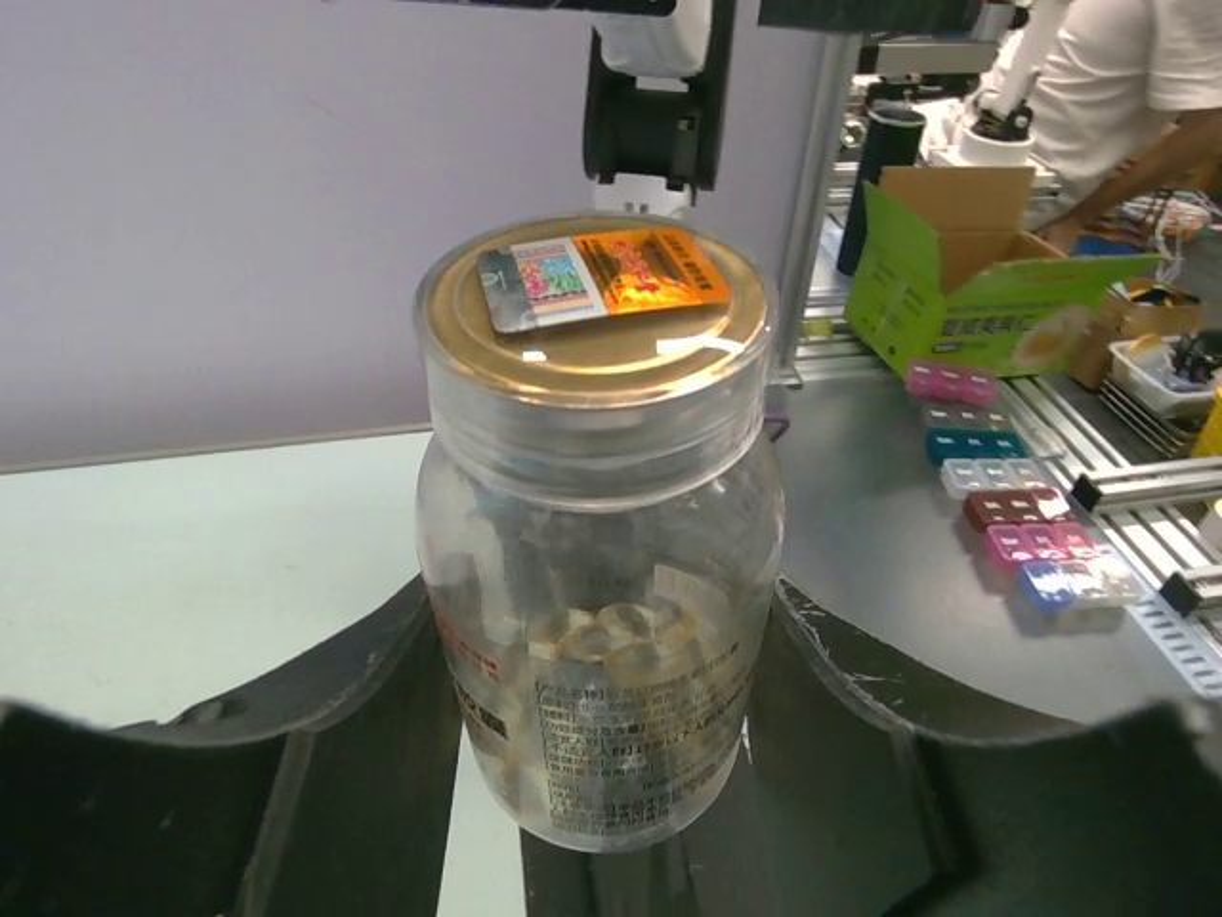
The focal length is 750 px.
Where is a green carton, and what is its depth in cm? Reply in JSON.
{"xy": [923, 287], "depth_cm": 80.1}
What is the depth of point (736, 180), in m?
0.745
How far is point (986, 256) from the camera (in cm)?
94.6
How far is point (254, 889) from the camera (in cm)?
6.1
